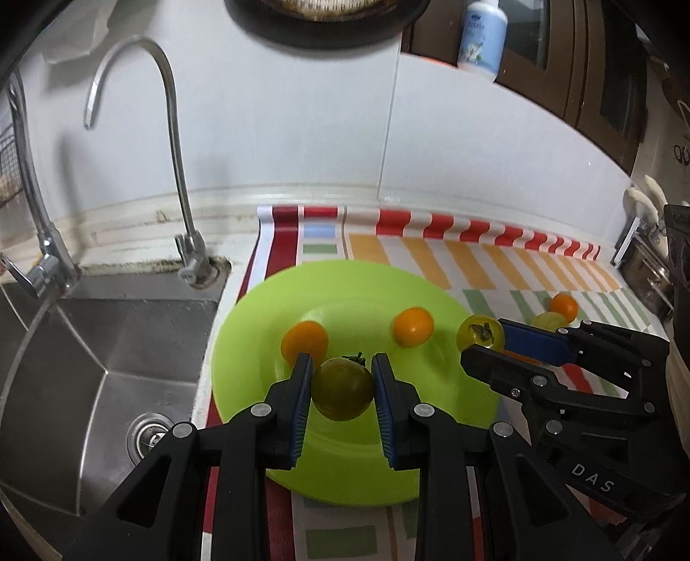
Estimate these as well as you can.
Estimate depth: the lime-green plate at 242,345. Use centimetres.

18.4

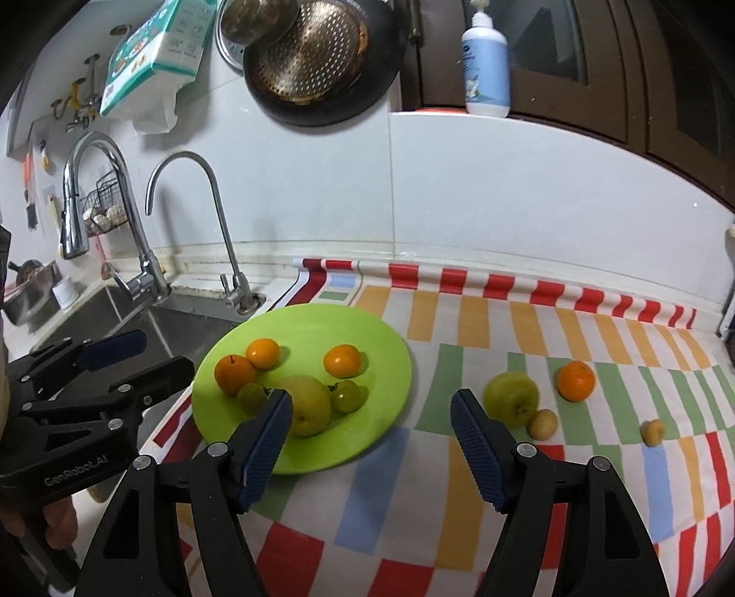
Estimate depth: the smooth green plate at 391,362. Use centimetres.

26.8

